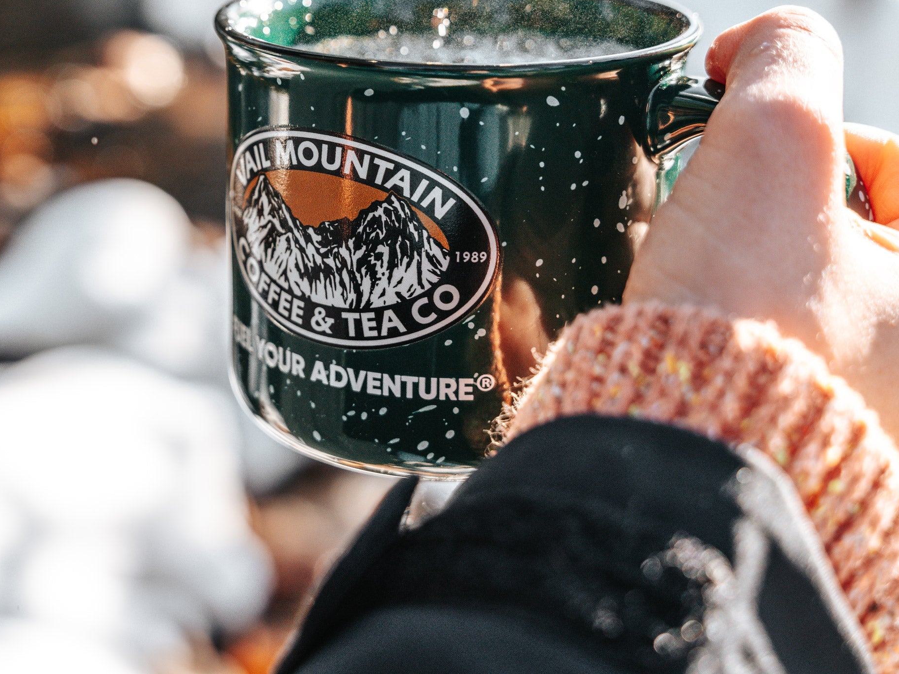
distance from the mug rim seen at [468, 69] to the mug handle seen at [691, 117] is roughly 0.048 m
The scene depth at the mug handle seen at [691, 117] is 0.270 m.
